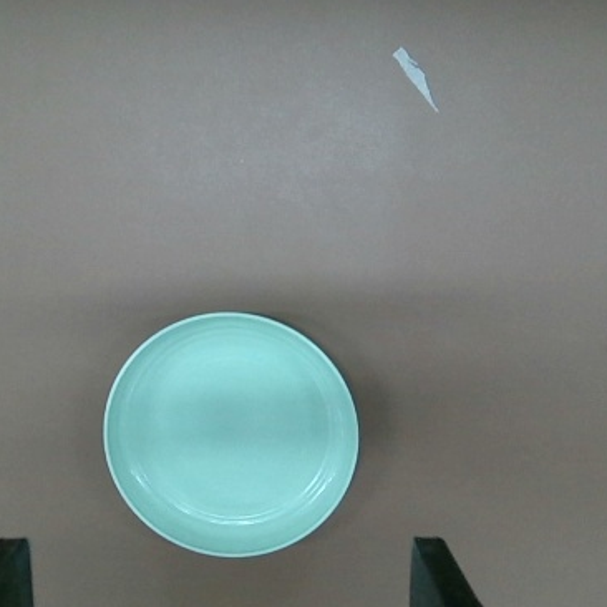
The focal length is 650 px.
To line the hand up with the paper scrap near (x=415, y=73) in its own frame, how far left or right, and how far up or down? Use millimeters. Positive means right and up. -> [+123, +209]
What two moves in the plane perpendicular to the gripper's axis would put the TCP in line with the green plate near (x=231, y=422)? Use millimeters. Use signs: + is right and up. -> [-17, -61]
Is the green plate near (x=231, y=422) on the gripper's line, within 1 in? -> No.
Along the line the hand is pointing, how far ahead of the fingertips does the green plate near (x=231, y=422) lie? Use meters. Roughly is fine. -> 0.35
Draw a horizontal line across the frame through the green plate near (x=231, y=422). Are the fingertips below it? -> Yes.
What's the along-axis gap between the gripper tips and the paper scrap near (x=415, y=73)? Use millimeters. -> 333
